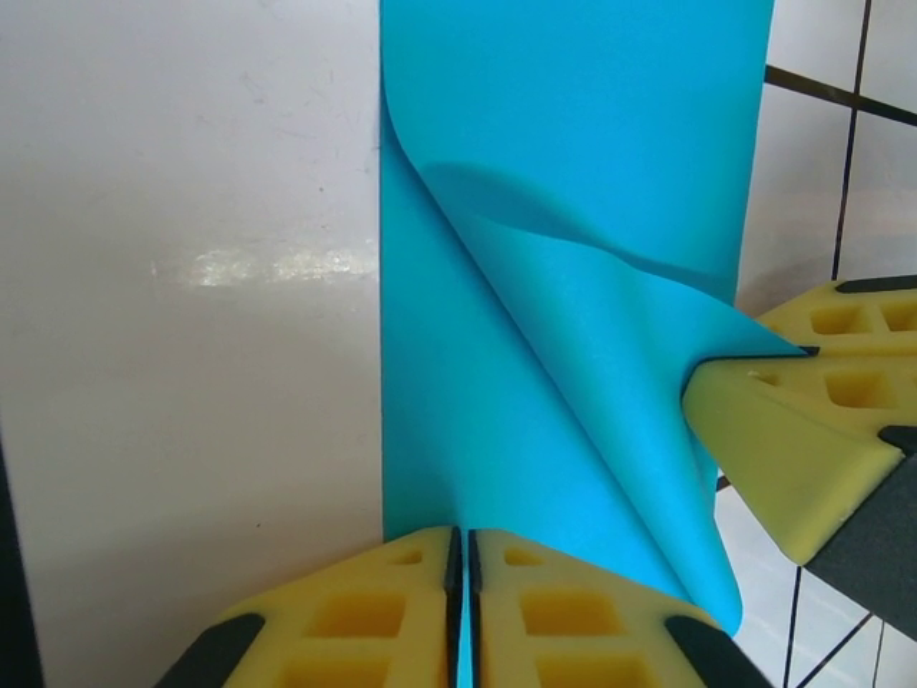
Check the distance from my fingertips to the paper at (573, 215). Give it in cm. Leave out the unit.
6.1

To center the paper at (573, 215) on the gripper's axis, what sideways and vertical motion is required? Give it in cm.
right by 1.9, up by 4.9

